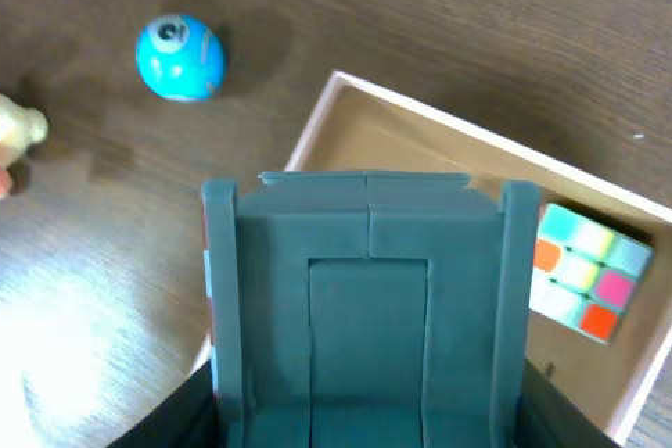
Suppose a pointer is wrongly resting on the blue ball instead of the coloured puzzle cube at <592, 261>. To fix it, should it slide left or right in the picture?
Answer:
right
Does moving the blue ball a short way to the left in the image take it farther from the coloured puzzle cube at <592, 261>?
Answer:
yes
